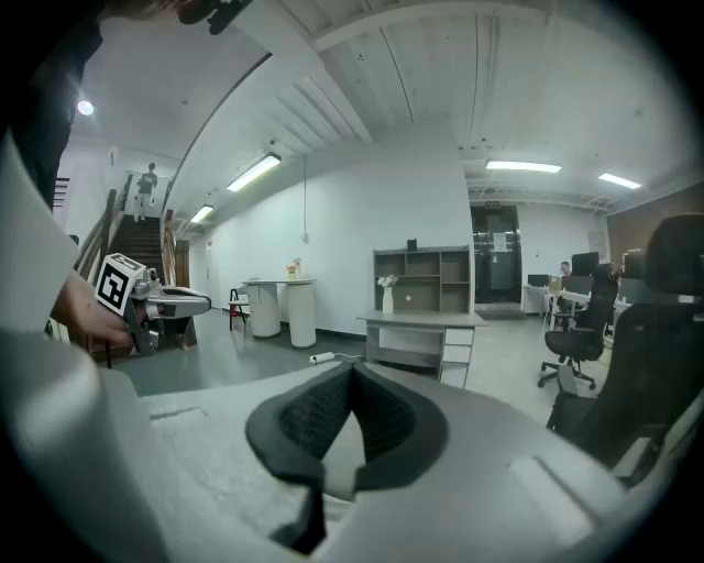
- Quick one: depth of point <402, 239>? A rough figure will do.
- 1.7 meters
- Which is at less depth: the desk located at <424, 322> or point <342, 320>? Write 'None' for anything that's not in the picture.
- The desk located at <424, 322>
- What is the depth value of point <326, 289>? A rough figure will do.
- 2.1 meters
